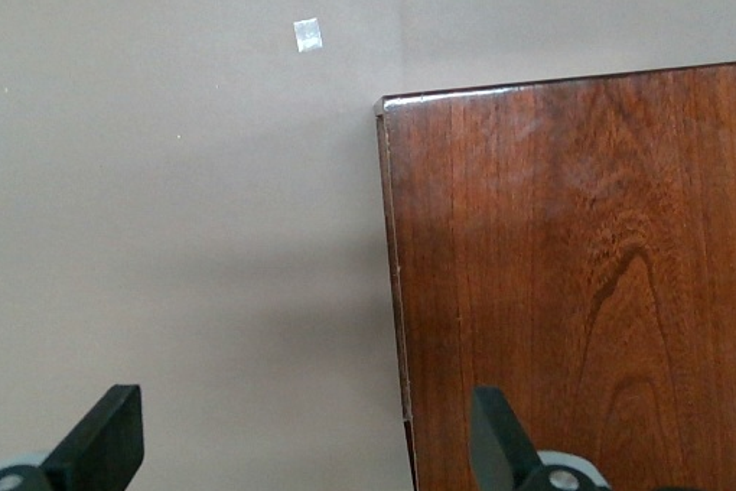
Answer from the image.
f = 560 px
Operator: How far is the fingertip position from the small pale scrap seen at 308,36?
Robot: about 44.8cm
